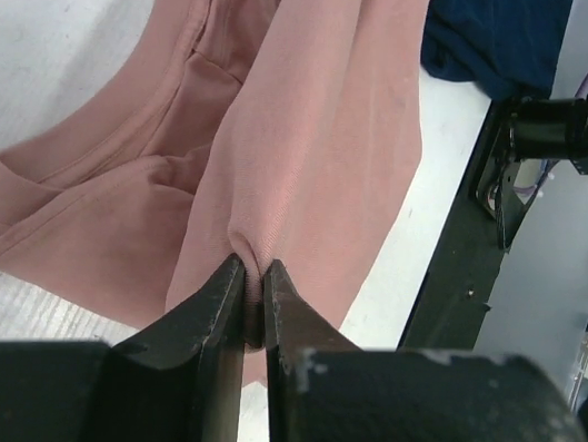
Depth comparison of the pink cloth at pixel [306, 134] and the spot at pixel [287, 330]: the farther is the pink cloth at pixel [306, 134].
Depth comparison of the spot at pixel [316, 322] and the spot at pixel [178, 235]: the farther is the spot at pixel [178, 235].
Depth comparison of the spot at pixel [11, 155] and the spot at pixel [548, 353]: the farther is the spot at pixel [548, 353].
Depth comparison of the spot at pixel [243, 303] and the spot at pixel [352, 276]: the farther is the spot at pixel [352, 276].
